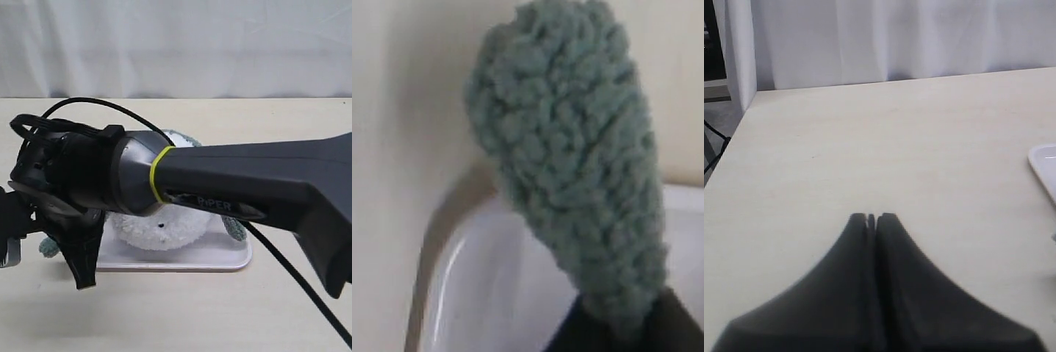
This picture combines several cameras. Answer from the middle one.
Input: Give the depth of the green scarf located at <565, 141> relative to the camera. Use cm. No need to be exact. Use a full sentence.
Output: The camera sees the green scarf located at <565, 141> at a depth of 10 centimeters.
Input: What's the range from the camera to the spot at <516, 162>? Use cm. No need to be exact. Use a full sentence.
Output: In this image, the depth of the spot at <516, 162> is roughly 10 centimeters.
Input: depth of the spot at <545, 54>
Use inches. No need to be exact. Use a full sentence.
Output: The spot at <545, 54> appears at a camera distance of 4 inches.
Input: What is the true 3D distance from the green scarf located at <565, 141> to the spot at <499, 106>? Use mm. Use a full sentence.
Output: Between the green scarf located at <565, 141> and the spot at <499, 106>, the distance is 11 millimeters.
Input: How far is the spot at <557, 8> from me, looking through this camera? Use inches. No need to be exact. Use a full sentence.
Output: In this image, the depth of the spot at <557, 8> is roughly 4 inches.
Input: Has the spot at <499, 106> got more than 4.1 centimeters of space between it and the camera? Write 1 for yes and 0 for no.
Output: 1
